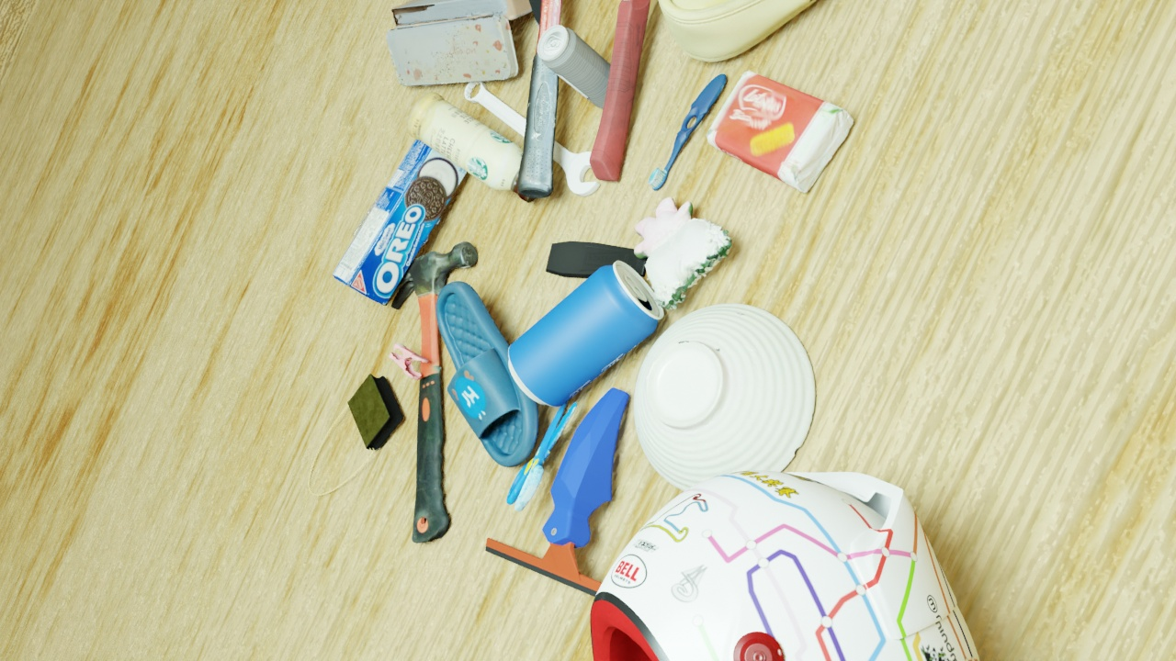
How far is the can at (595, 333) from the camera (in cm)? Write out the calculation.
Edges: (521, 390), (647, 283)
Physical size ~ 15.9 cm
Apparent size = sqrt((647 - 521)**2 + (390 - 283)**2) = 165 px
Focal length ~ 840 px
Depth = focal length * physical size / apparent size = 840 * 15.9 / 165 = 80.9 cm
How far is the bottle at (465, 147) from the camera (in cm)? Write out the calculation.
Edges: (412, 108), (517, 174)
Physical size ~ 13.8 cm
Apparent size = sqrt((517 - 412)**2 + (174 - 108)**2) = 124 px
Depth = focal length * physical size / apparent size = 840 * 13.8 / 124 = 93.5 cm
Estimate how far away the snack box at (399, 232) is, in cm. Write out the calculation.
Edges: (441, 156), (357, 292)
Physical size ~ 19.1 cm
Apparent size = sqrt((441 - 357)**2 + (292 - 156)**2) = 160 px
Depth = focal length * physical size / apparent size = 840 * 19.1 / 160 = 100.3 cm
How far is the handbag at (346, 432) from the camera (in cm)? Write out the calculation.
Edges: (392, 387), (311, 494)
Physical size ~ 16.3 cm
Apparent size = sqrt((392 - 311)**2 + (494 - 387)**2) = 134 px
Depth = focal length * physical size / apparent size = 840 * 16.3 / 134 = 102.2 cm
